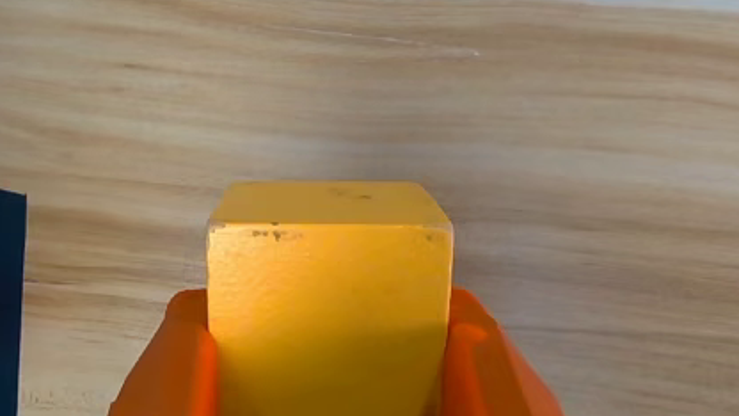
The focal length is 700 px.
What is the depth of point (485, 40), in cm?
24.1
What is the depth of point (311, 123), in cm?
25.4
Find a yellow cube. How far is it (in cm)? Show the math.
Location: (327, 271)
Opposite edges: (208, 308), (448, 308)
Size in the image = 448 - 208 = 240 px
Actual size ~ 4.2 cm
Distance from the camera = focal length * actual size / size in the image = 700 * 4.2 / 240 = 12.2 cm
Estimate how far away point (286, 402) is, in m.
0.128
